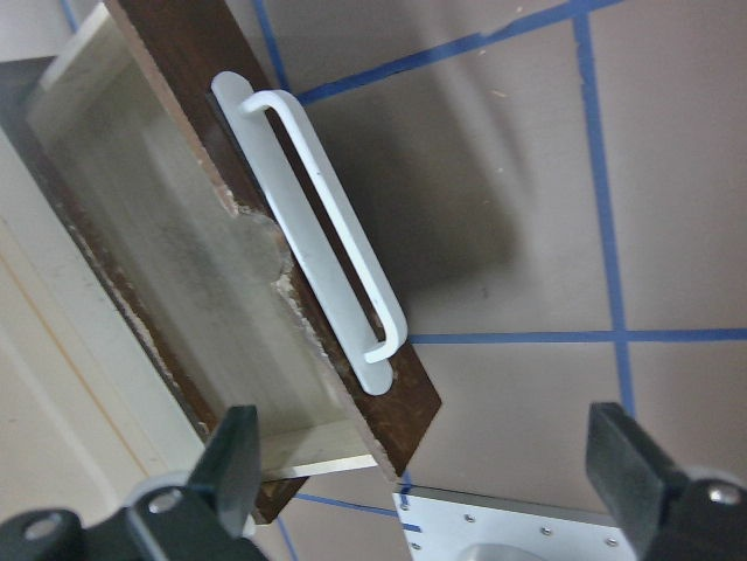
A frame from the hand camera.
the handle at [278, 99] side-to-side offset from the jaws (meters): 0.071 to the left
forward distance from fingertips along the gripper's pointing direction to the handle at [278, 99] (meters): 0.158
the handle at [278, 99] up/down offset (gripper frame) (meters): 0.104 up
